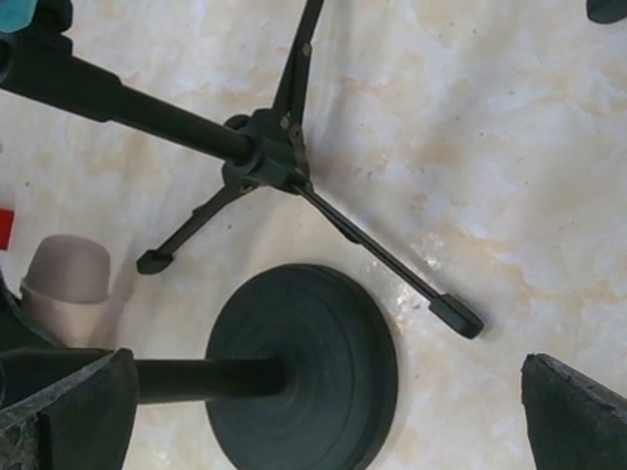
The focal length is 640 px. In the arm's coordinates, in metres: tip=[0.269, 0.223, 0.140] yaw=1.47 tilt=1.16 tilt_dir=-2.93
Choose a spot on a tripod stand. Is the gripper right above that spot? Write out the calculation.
Tripod stand: pixel (25, 58)
Where the gripper would land: (516, 381)
Error right in the picture ≈ -0.095 m
Error up in the picture ≈ 0.096 m
Picture right, in the arm's axes = (cos(yaw), sin(yaw)) = (cos(1.47), sin(1.47)) = (0.101, 0.995)
Picture up, in the arm's axes = (-sin(yaw), cos(yaw)) = (-0.995, 0.101)
Move = error right * picture right + error up * picture up = -0.095 * (0.101, 0.995) + 0.096 * (-0.995, 0.101) = (-0.105, -0.085) m
Target = tip + move = (0.269, 0.223) + (-0.105, -0.085) = (0.164, 0.138) m
Distance to move = sqrt((-0.105)^2 + (-0.085)^2) = 0.135 m
Lined up (within 0.02 m)? 0.135 >= 0.02, so no
